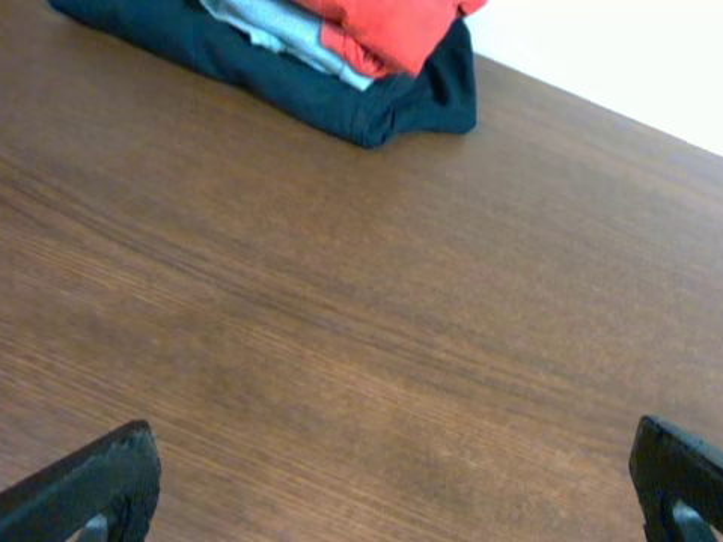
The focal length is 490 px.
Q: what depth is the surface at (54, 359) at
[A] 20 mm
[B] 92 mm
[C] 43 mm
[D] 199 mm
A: D
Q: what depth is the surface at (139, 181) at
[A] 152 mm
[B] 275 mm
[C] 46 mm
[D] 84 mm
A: B
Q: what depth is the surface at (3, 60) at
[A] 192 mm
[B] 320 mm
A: B
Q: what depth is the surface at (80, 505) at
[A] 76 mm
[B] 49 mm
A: A
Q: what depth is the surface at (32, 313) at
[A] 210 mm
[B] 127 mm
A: A
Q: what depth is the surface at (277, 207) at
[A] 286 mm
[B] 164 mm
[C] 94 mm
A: A
